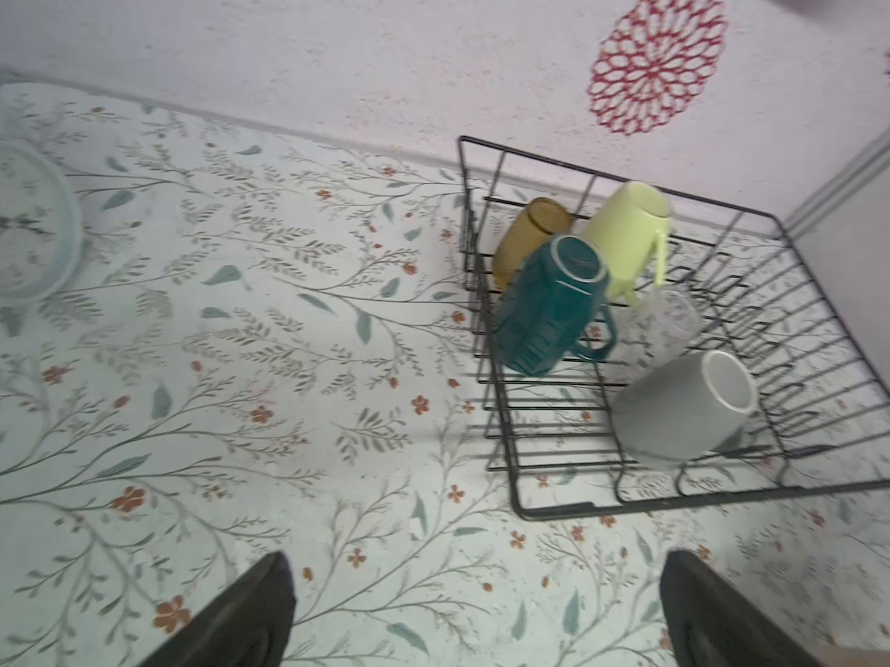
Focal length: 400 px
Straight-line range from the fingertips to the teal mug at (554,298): 23.3 cm.
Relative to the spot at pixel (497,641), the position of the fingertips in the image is higher.
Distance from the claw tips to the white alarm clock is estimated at 38.9 cm.
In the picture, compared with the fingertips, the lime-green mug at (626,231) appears higher.
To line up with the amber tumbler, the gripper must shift right.
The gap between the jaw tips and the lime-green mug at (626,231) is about 37.7 cm.
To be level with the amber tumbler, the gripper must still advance 32.3 cm.
